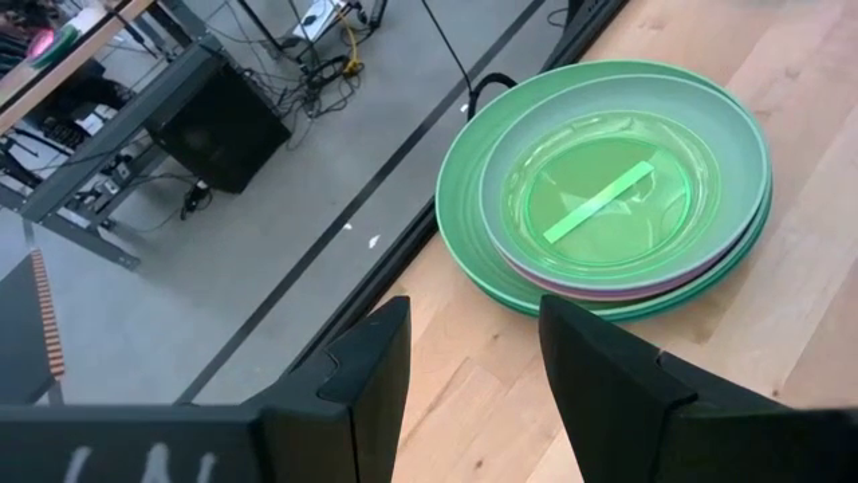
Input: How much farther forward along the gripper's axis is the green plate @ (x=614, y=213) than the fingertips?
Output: Roughly 22.2 cm.
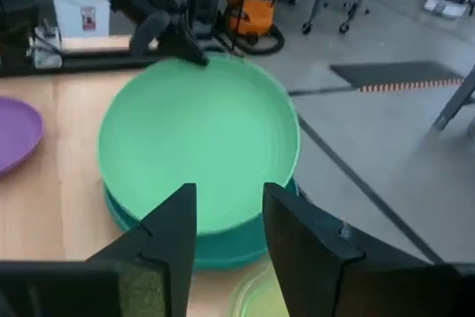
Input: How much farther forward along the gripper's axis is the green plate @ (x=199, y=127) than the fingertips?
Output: Roughly 31.5 cm.
